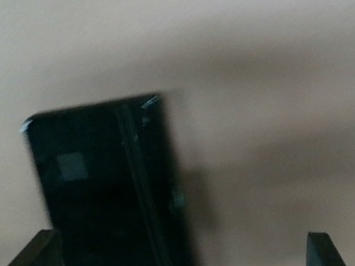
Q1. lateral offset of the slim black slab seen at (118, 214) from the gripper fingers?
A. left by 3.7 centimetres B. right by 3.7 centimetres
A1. A

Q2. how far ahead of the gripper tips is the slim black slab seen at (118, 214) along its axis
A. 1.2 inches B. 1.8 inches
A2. B

